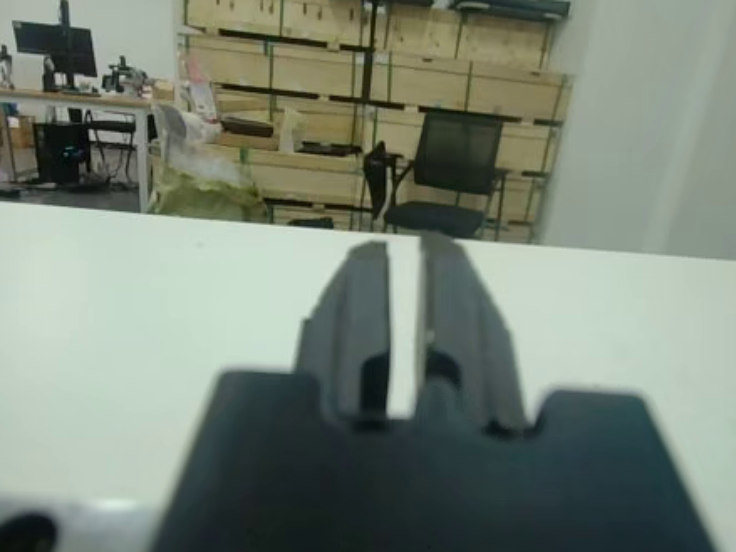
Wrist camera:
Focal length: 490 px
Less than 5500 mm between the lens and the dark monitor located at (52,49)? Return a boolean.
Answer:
True
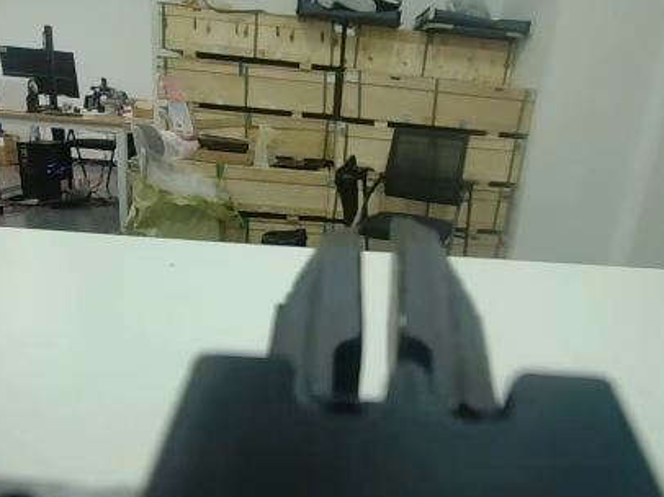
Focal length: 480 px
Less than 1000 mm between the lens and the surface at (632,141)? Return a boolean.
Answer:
False
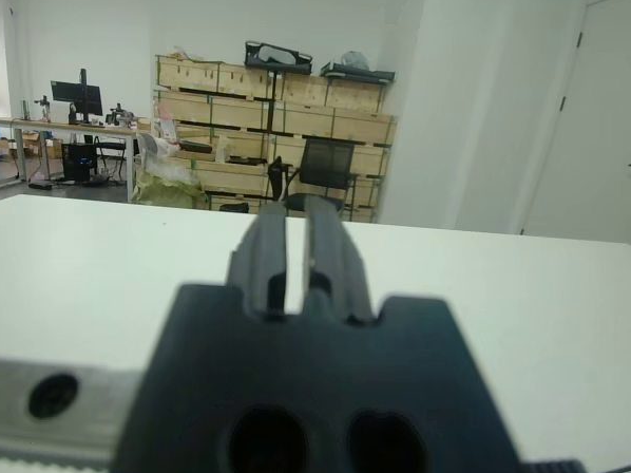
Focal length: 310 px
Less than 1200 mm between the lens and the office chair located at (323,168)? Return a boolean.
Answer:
False
